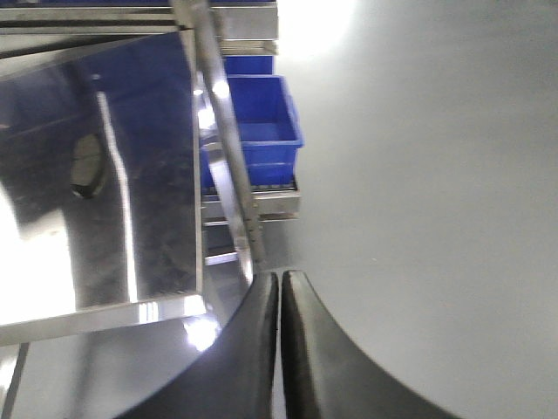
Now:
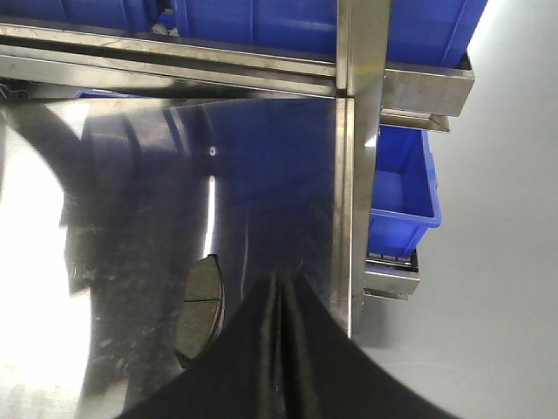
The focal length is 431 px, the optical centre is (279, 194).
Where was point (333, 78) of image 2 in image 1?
[174, 20]
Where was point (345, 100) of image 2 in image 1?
[186, 31]
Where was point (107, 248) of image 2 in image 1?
[10, 150]
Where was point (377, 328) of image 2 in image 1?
[279, 250]
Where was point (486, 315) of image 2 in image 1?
[361, 220]
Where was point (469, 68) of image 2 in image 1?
out of view
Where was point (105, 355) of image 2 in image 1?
[22, 204]
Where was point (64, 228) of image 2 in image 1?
out of view
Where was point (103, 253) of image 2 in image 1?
[7, 153]
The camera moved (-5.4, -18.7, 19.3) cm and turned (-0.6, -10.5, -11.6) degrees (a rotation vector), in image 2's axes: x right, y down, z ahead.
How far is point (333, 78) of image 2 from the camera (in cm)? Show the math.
Same point in image 1: (174, 20)
Lens distortion: small
Without the rotation = (174, 20) rotated by (0.6, 10.5, 11.6) degrees = (291, 9)
Parallax in y = 9 − 78 = -69 px
Pixels from centre = 9 − 194 = -185 px
Depth = (focal length × move down − pixels from centre × move ahead) ÷ parallax = (431 × (-18.7) − (-185) × 19.3) ÷ (-69) = (-8059.7 − (-3570.5)) ÷ (-69) = -4489.2 ÷ (-69) = 65.1 cm
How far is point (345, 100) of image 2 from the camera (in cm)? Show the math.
Same point in image 1: (186, 31)
Lens distortion: small
Without the rotation = (186, 31) rotated by (0.6, 10.5, 11.6) degrees = (300, 21)
Parallax in y = 21 − 100 = -79 px
Pixels from centre = 21 − 194 = -173 px
Depth = (focal length × move down − pixels from centre × move ahead) ÷ parallax = (431 × (-18.7) − (-173) × 19.3) ÷ (-79) = (-8059.7 − (-3338.9)) ÷ (-79) = -4720.8 ÷ (-79) = 59.8 cm
